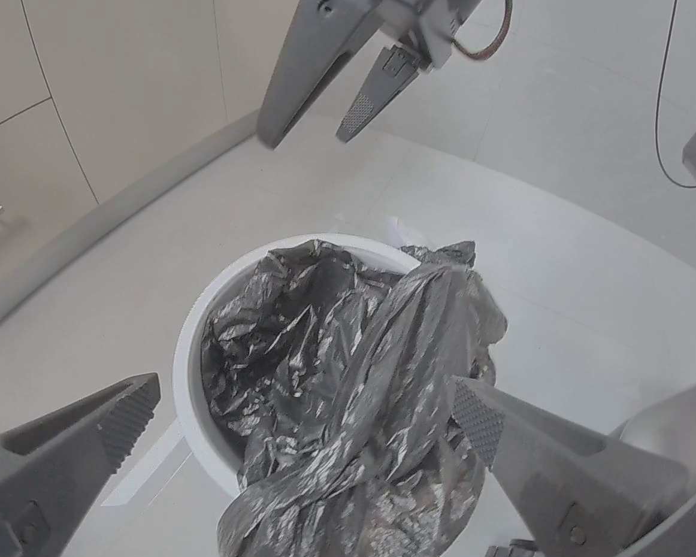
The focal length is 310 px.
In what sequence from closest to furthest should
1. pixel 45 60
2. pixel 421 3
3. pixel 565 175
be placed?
pixel 421 3 < pixel 45 60 < pixel 565 175

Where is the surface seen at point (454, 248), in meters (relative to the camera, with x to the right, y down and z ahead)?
(0.181, -0.047, 0.522)

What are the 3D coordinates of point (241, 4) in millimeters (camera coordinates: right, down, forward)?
(-220, -610, 500)

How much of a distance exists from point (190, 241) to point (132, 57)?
1.230ft

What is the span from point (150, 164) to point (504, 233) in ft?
2.686

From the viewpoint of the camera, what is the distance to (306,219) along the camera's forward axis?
0.664 meters

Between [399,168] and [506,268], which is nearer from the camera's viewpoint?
[506,268]

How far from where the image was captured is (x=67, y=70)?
0.911 feet

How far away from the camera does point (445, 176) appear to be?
2.770ft

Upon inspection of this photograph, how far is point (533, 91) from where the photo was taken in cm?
67.8

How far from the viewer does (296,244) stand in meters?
0.280

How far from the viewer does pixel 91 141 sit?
0.380 m

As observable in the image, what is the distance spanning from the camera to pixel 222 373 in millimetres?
225

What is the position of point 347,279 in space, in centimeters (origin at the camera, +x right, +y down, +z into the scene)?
(0.0, 0.1, 26.9)

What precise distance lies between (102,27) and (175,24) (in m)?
0.156

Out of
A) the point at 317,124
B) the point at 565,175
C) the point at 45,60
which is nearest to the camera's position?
the point at 45,60

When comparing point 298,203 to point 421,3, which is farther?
point 298,203

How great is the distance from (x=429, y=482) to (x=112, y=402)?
17.6 cm

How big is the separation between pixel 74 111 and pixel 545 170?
1138 mm

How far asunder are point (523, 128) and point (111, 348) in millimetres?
1089

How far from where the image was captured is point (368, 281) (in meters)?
0.270

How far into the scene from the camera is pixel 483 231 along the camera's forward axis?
28.22 inches

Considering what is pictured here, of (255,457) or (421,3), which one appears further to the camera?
(255,457)
